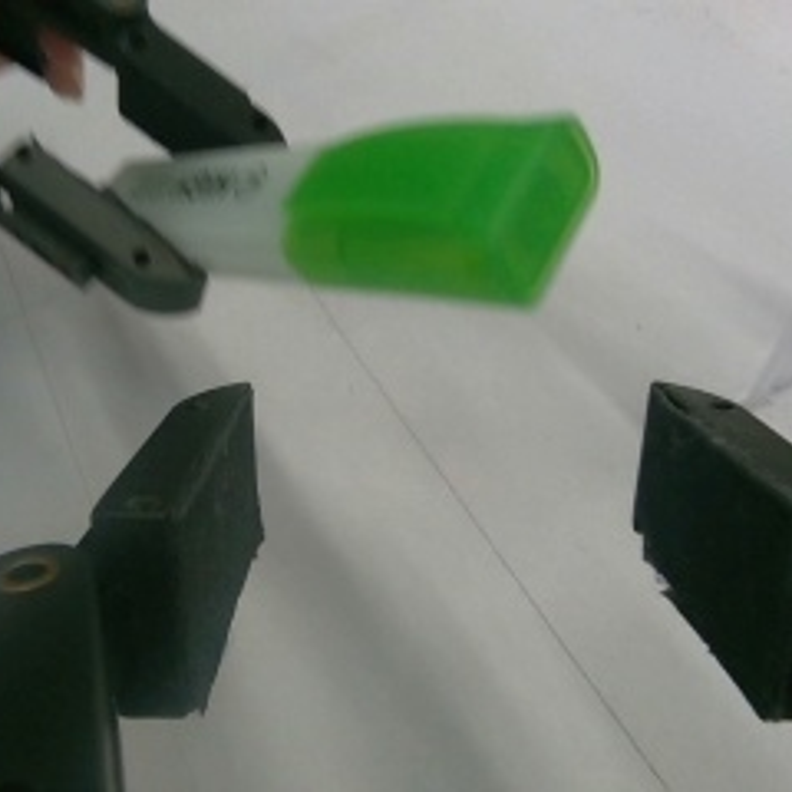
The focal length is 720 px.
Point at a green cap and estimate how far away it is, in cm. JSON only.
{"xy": [437, 206], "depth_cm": 9.4}
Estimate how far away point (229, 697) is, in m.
0.175
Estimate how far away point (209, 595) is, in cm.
7.7
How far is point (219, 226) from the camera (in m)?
0.120
